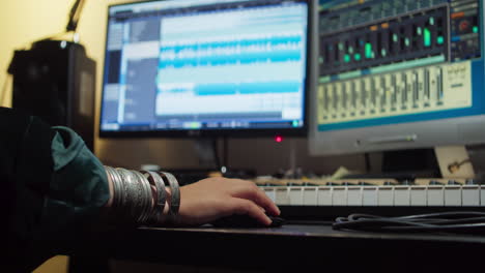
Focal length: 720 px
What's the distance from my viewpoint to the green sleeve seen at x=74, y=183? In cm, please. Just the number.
100.2

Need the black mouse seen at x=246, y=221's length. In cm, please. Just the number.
11.3

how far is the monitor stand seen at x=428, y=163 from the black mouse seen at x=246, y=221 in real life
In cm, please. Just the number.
64.8

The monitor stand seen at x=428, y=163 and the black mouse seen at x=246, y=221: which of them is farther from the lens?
monitor stand

